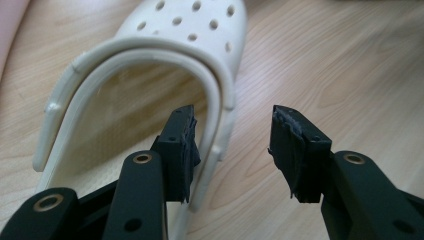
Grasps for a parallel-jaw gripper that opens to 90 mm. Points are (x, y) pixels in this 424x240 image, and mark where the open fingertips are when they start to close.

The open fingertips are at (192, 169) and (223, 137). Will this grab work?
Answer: No

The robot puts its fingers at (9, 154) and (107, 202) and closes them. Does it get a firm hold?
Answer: No

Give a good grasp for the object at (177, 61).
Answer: [[147, 172], [263, 121]]

